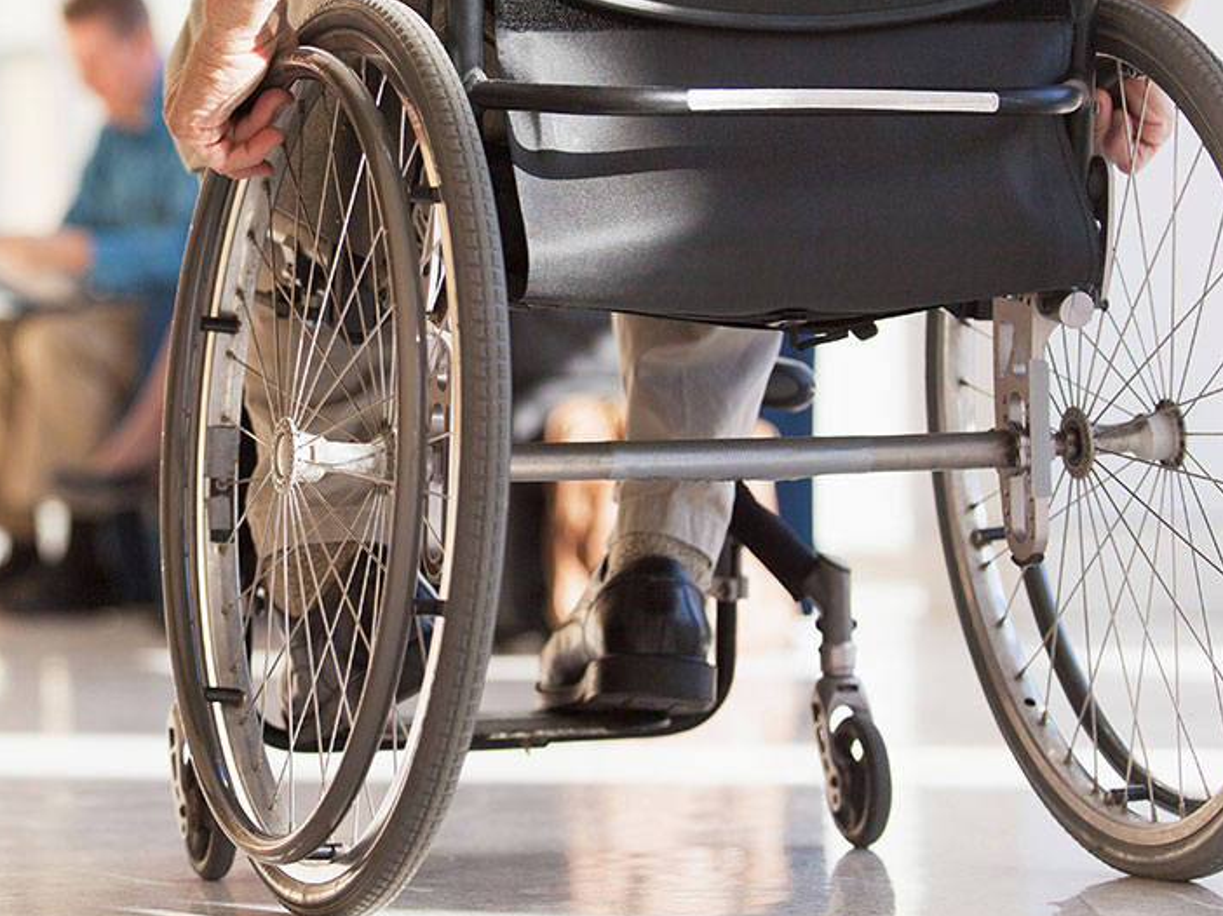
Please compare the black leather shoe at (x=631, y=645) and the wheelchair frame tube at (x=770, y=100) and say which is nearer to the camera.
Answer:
The wheelchair frame tube
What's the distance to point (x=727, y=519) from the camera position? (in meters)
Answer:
2.537 m
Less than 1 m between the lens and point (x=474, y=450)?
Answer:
No
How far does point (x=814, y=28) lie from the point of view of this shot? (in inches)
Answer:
84.2 in
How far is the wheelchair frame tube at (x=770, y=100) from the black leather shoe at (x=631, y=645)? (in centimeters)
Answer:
51.0 cm
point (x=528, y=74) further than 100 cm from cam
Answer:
Yes
